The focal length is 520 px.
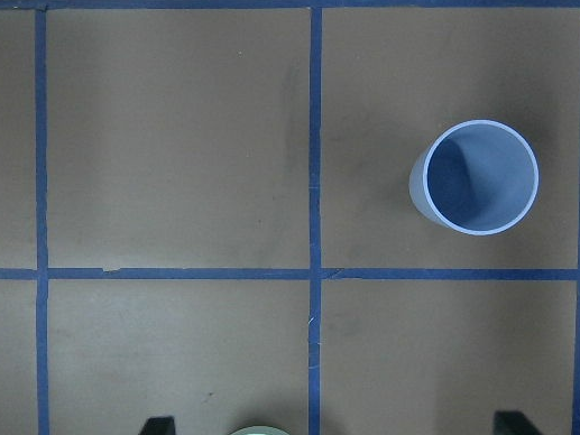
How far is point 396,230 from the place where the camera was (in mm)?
462

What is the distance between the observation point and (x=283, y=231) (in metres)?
0.463

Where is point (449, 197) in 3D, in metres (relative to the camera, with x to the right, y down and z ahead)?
(0.139, -0.017, 0.457)

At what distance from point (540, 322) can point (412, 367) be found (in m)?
0.120

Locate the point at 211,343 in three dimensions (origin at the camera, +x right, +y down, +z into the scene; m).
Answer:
(-0.071, 0.113, 0.465)

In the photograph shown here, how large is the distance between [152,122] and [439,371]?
338 millimetres

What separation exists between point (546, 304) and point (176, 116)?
36.8 centimetres

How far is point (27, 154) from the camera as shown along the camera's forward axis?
1.530 ft

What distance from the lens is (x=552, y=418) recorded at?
46.0 cm

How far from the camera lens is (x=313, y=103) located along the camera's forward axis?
0.461 meters

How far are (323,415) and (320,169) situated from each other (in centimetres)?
22.1

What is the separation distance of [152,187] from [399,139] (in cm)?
22.3

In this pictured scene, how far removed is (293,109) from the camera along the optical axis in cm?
46.1

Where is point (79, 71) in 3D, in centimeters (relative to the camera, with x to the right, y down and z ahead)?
(-18.5, -12.9, 46.5)

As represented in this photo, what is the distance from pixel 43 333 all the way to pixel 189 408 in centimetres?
14.8

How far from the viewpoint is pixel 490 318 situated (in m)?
0.460

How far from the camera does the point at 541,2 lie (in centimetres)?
45.6

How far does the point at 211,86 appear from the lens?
0.463 meters
